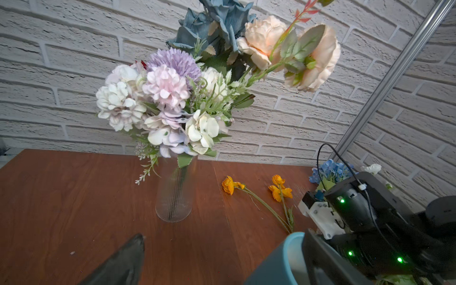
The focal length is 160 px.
Input: How far is the smooth matt blue vase at x=278, y=262 from where the fingertips are?
Output: 8.5 centimetres
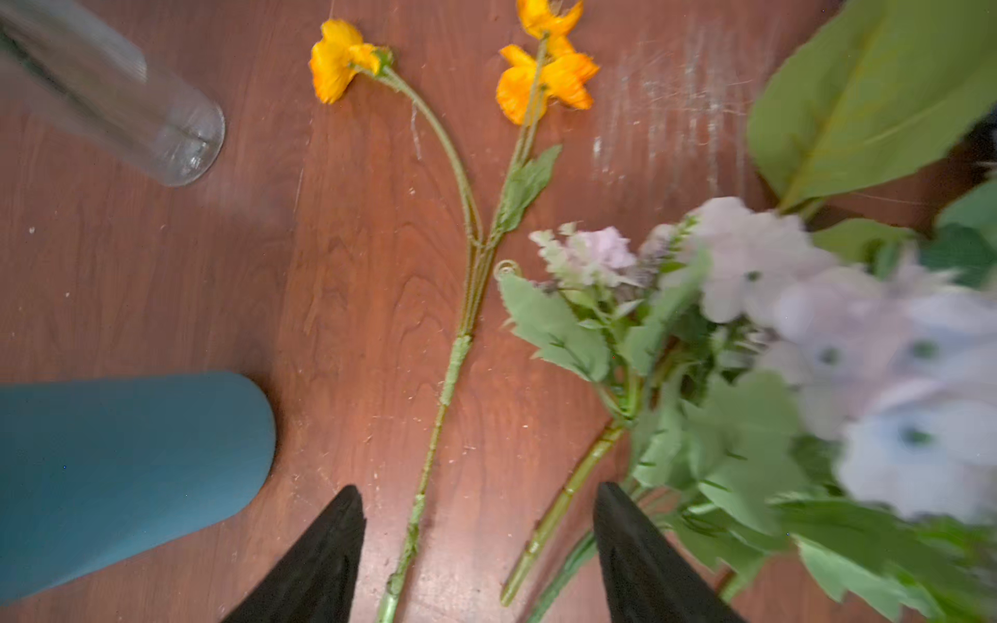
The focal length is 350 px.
Input: How far is the yellow flower at x=455, y=356 from where the fingertips are?
Output: 14.4 centimetres
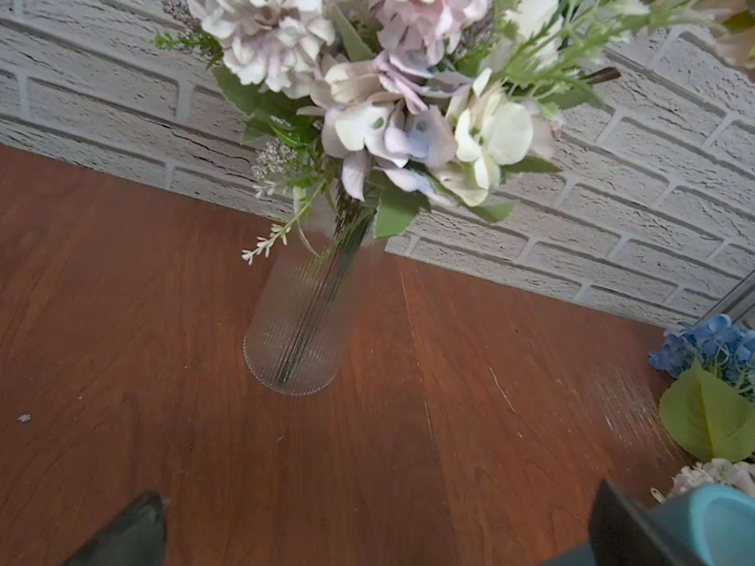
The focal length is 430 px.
Input: How far is the teal vase at x=739, y=554 from where the fingertips are?
Output: 15.3 centimetres
